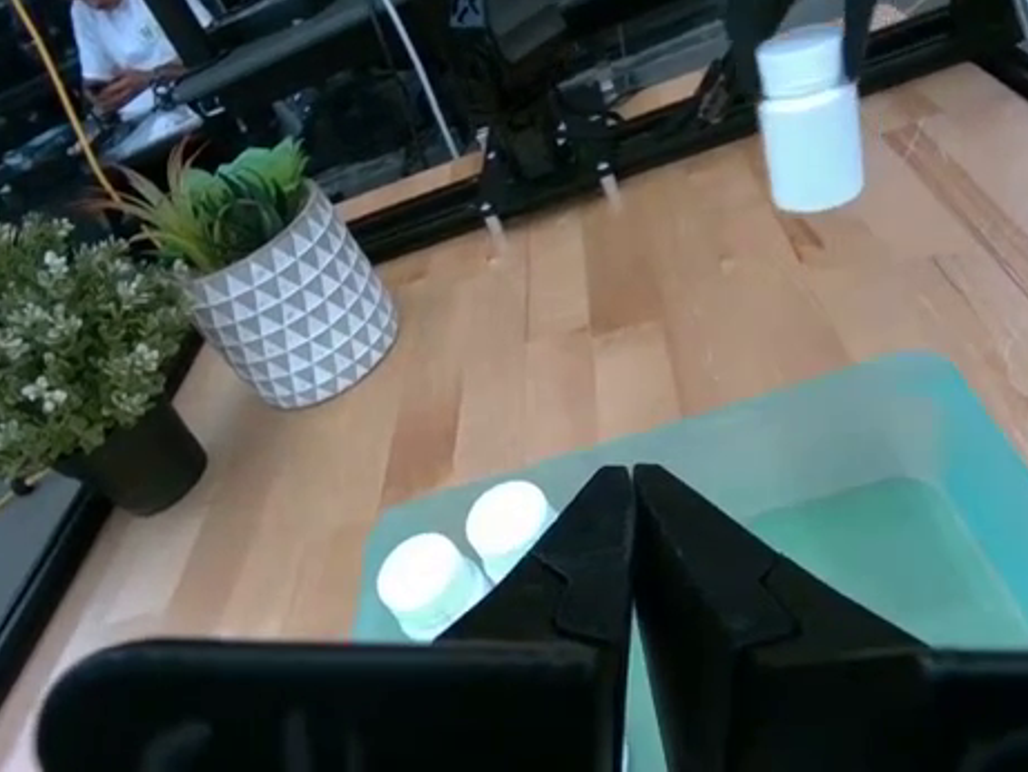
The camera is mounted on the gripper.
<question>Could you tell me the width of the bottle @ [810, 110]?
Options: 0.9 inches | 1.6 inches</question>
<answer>1.6 inches</answer>
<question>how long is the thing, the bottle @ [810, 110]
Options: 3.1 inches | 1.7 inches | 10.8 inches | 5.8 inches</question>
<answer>3.1 inches</answer>
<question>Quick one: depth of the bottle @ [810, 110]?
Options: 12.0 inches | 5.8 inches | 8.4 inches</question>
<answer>12.0 inches</answer>
